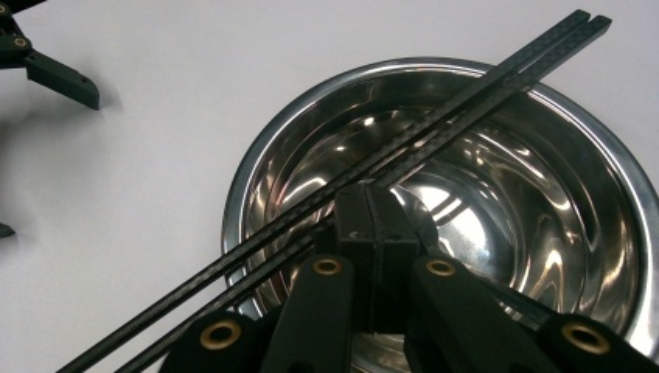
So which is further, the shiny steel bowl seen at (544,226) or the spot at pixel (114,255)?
The spot at pixel (114,255).
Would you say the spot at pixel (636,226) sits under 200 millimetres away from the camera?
Yes.
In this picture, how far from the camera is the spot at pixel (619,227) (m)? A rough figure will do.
Approx. 0.10 metres.
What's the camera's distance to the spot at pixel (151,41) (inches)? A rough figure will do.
Approx. 11 inches.
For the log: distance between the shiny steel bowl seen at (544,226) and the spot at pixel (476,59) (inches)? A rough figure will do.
Approx. 5 inches.
